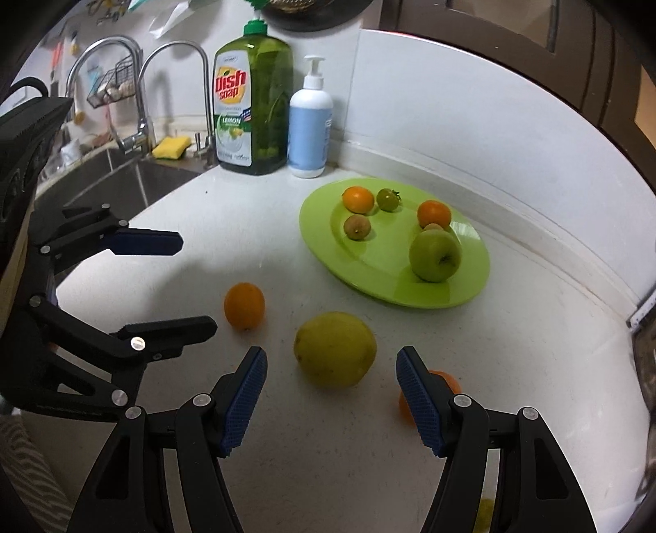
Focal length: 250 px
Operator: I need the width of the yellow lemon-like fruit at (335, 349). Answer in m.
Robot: 0.049 metres
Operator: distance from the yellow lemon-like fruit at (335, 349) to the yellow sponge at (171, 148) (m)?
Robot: 0.568 metres
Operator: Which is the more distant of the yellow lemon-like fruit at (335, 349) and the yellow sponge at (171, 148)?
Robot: the yellow sponge
